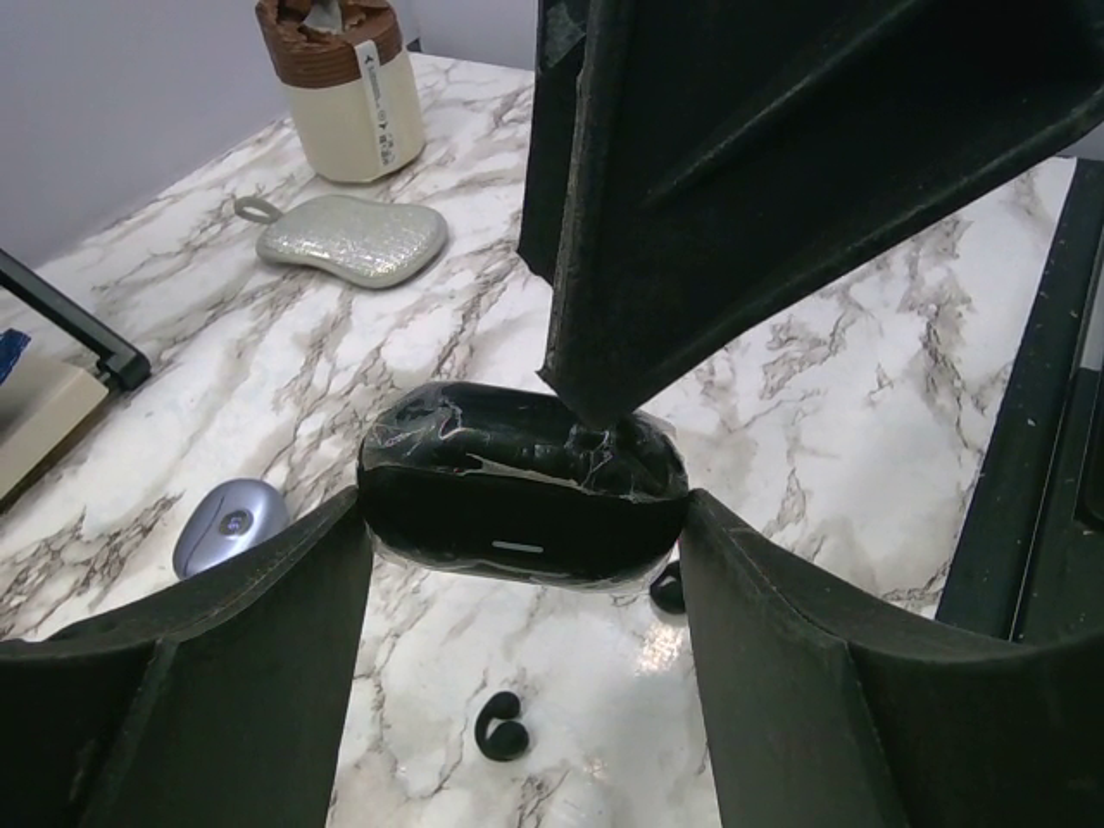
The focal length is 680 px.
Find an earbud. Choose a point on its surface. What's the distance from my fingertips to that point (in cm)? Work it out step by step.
Where the fingertips would meet: at (527, 507), depth ≈ 14.9 cm
Earbud: at (508, 742), depth ≈ 27.2 cm
Forward = object depth - fingertip depth = 27.2 - 14.9 = 12.3 cm
Right of the fingertips ≈ -1.3 cm
Down from the fingertips ≈ 11.1 cm
Total distance = √(forward² + right² + down²) = √(12.3² + (-1.3)² + 11.1²) = 16.6 cm
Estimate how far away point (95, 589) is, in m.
0.35
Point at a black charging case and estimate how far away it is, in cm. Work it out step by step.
Pixel: (480, 478)
Edges: (360, 462), (686, 511)
Size in the image = √((686 - 360)² + (511 - 462)²) = 330 px
Actual size ≈ 6.3 cm
Distance = focal length × actual size / size in the image = 680 × 6.3 / 330 = 13.0 cm
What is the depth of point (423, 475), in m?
0.12
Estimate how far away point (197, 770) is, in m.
0.07
